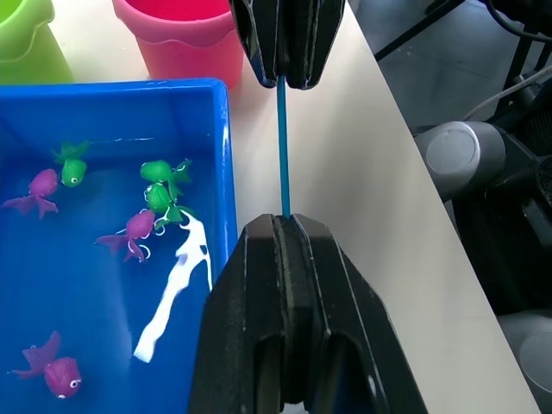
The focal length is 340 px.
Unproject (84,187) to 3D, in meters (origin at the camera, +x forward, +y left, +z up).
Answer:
(0.241, 0.139, 0.015)

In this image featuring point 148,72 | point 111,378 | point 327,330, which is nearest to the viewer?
point 327,330

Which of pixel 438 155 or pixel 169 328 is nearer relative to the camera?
pixel 169 328

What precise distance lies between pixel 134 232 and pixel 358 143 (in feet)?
0.673

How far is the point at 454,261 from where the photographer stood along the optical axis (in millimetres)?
259

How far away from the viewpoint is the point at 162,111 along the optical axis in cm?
22.9

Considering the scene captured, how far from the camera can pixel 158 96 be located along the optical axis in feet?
0.718

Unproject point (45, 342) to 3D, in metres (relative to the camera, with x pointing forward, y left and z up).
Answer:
(0.199, 0.138, -0.080)

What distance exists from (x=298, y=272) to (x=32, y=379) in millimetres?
207

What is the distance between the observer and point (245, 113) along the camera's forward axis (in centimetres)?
30.6

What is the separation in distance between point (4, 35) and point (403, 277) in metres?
0.331

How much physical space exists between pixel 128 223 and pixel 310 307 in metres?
0.193

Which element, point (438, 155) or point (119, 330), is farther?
point (438, 155)

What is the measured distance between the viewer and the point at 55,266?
0.220 meters

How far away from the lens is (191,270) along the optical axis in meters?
0.220

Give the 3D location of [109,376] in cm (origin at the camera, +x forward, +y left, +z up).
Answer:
(19.2, 9.6, -9.7)

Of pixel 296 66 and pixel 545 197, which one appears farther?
pixel 545 197

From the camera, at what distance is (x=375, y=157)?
30.4 centimetres

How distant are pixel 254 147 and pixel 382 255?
0.451ft

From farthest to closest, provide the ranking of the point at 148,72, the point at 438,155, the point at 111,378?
the point at 438,155, the point at 148,72, the point at 111,378

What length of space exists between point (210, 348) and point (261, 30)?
0.076m

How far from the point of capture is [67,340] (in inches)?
7.89

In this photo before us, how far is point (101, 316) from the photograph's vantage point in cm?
20.8
